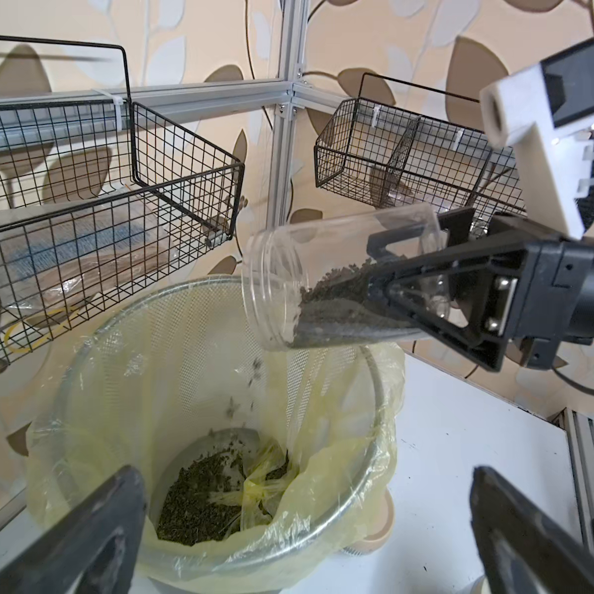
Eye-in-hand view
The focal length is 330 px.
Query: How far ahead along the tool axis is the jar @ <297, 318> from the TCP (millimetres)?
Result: roughly 127 millimetres
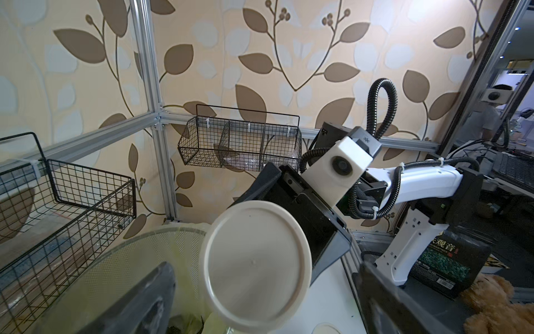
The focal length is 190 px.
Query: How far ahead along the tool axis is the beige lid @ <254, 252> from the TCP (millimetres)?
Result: roughly 31 millimetres
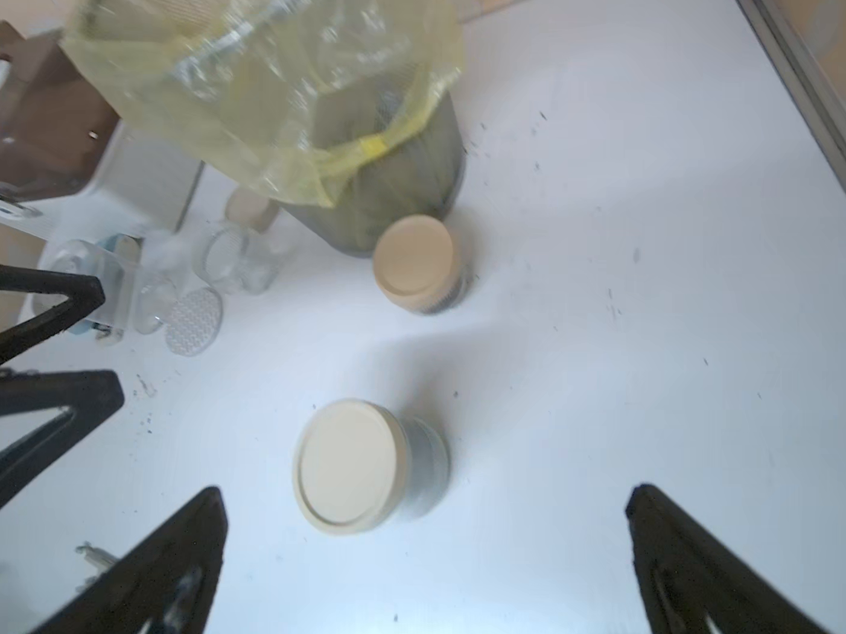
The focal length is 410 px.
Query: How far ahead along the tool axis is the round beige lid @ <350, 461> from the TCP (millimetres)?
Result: roughly 134 millimetres
